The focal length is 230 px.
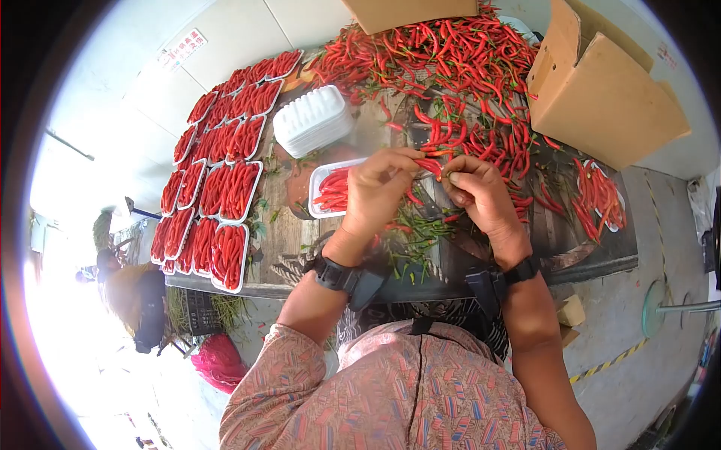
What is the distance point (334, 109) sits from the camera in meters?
0.335

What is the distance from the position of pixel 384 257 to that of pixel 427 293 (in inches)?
3.23

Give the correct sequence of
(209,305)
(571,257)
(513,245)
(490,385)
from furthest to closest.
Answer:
(209,305), (571,257), (513,245), (490,385)

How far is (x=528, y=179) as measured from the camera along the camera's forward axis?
12.82 inches

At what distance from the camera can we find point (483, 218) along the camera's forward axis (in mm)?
266

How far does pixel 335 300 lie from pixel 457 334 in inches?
9.07

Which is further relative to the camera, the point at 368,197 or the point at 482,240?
the point at 482,240

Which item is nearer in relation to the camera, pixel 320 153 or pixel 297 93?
pixel 320 153

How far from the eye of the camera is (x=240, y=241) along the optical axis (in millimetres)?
374

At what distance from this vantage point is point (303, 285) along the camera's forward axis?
298 mm

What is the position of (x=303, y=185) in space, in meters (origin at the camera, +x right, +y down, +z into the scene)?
(-0.140, -0.095, 0.392)

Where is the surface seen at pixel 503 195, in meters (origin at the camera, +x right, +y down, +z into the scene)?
(0.144, -0.051, 0.241)

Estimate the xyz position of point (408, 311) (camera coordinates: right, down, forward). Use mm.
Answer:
(63, 171, 515)

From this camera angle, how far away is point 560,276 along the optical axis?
29.2 cm

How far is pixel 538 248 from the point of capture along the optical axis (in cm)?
30.6

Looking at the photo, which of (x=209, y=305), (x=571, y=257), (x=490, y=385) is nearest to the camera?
(x=490, y=385)

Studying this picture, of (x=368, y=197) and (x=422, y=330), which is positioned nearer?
(x=368, y=197)

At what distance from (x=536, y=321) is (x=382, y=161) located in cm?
28.1

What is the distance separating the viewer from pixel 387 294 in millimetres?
332

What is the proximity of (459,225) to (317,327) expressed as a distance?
10.04 inches

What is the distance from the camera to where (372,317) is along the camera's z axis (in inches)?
18.53

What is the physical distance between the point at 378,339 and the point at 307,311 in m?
0.148

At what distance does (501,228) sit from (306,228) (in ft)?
0.982
